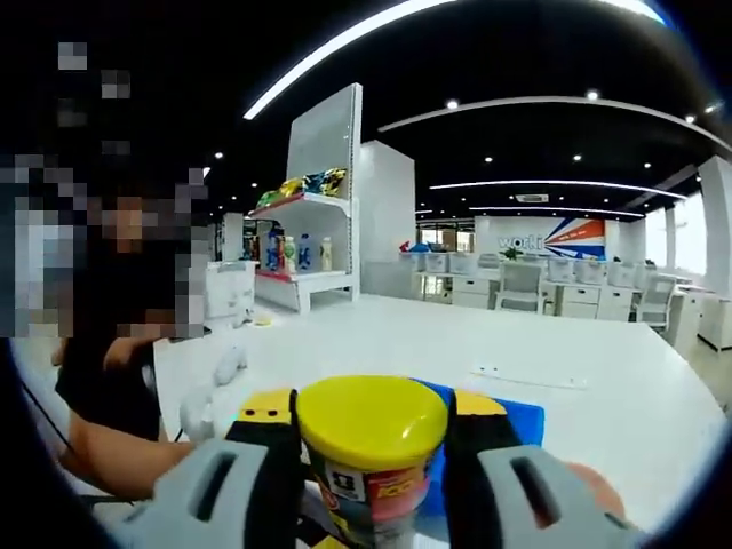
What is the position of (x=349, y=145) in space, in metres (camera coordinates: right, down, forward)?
(-0.158, -0.717, 1.191)

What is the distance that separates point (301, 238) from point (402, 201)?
2.246 meters

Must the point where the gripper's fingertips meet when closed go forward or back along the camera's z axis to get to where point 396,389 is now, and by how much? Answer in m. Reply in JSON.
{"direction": "back", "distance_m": 0.028}

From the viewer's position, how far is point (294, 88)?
79.32 inches

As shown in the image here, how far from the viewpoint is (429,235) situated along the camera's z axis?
5.668 m

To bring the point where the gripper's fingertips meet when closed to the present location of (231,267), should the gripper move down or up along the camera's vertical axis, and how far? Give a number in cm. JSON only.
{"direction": "up", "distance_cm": 9.3}

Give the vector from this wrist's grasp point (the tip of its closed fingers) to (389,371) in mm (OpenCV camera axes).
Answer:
(15, 165, 403)

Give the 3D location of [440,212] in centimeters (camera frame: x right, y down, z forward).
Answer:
(152.7, -155.3, 562.2)

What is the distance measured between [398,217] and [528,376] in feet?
9.840

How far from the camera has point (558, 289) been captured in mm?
1964

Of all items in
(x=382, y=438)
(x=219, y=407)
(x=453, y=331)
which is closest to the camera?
(x=382, y=438)

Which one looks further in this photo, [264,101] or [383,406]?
[264,101]

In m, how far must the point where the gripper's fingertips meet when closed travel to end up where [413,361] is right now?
0.482

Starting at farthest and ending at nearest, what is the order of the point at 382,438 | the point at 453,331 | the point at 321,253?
the point at 321,253, the point at 453,331, the point at 382,438

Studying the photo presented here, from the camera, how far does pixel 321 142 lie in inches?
52.52

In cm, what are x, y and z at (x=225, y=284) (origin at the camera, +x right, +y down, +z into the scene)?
(-64.1, 3.5, 87.5)

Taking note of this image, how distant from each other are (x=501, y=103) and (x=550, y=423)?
112.98 inches

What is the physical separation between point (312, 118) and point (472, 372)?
1733mm

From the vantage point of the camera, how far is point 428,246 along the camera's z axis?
2808 millimetres

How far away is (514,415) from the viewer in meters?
0.254

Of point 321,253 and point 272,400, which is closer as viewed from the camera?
point 272,400

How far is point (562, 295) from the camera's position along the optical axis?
1819 millimetres

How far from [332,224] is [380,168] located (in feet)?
6.628

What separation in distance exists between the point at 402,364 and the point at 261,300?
0.982 meters

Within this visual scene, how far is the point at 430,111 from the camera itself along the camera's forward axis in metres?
2.365

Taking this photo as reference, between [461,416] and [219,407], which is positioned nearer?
[461,416]

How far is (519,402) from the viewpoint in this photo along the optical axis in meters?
0.357
